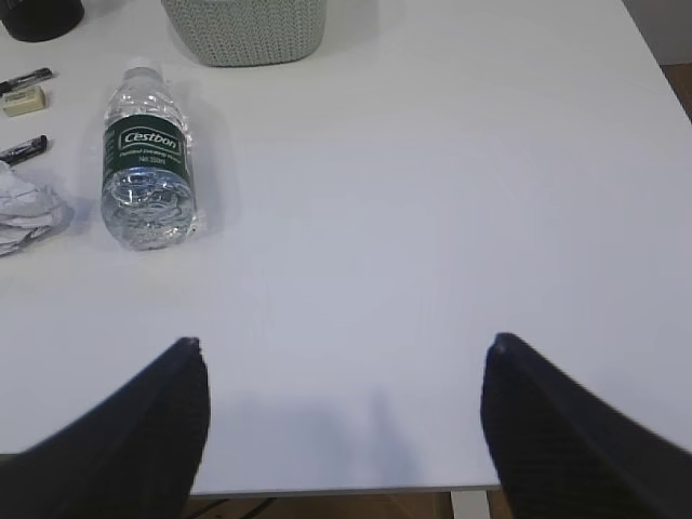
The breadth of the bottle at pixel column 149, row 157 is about 7 centimeters.
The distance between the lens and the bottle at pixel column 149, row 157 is 37 centimeters.
